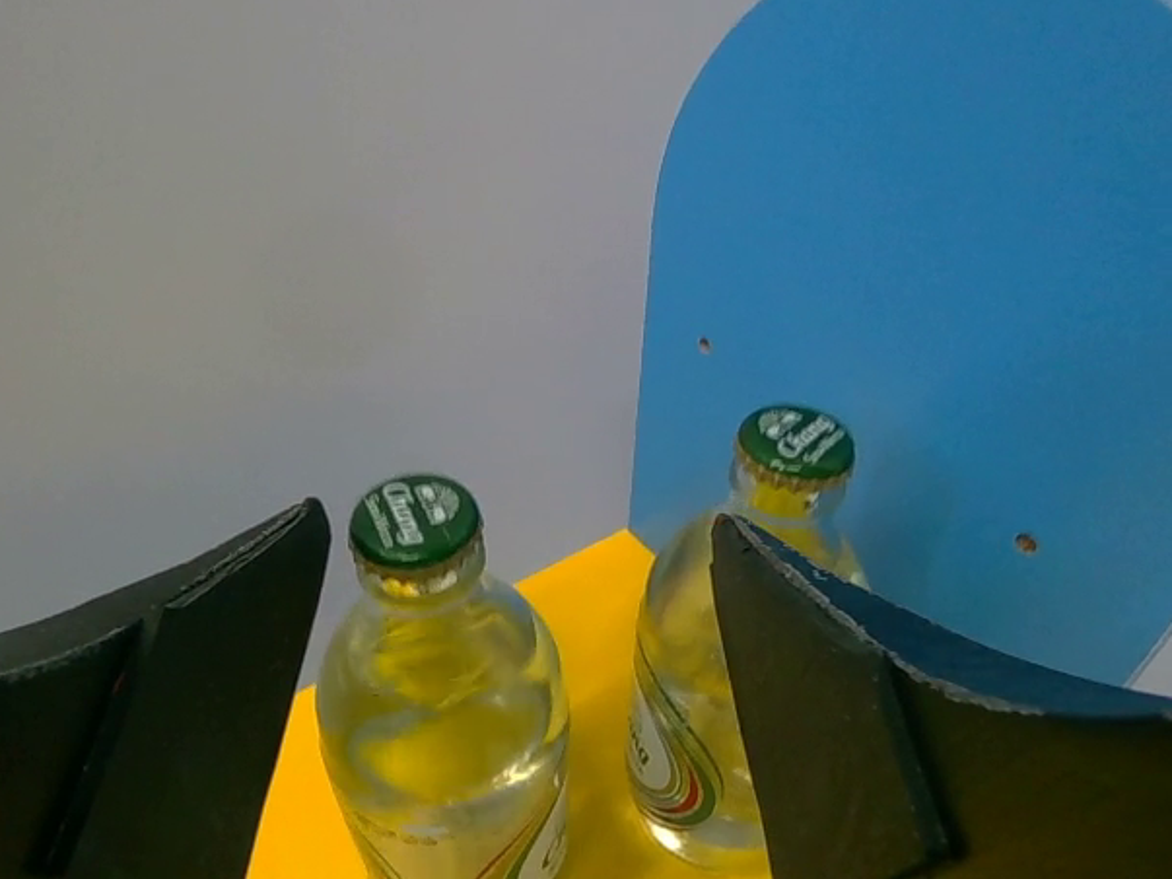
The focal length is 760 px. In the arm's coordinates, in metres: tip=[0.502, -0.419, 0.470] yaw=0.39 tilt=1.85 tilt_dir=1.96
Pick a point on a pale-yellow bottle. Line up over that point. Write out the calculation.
Pale-yellow bottle: at (438, 745)
Going straight down, the gripper lands at: (520, 670)
Error right in the image ≈ -0.017 m
Error up in the image ≈ -0.013 m
Image right, in the arm's axes = (cos(yaw), sin(yaw)) = (cos(0.39), sin(0.39)) = (0.925, 0.380)
Image up, in the arm's axes = (-sin(yaw), cos(yaw)) = (-0.380, 0.925)
Move = error right × image right + error up × image up = -0.017 × (0.925, 0.380) + (-0.013) × (-0.380, 0.925) = (-0.011, -0.018) m
Target = tip + move = (0.502, -0.419) + (-0.011, -0.018) = (0.491, -0.437) m
Distance to move = √((-0.011)² + (-0.018)²) = 0.021 m
Lined up already (within 0.02 m)? 0.021 ≥ 0.02, so no
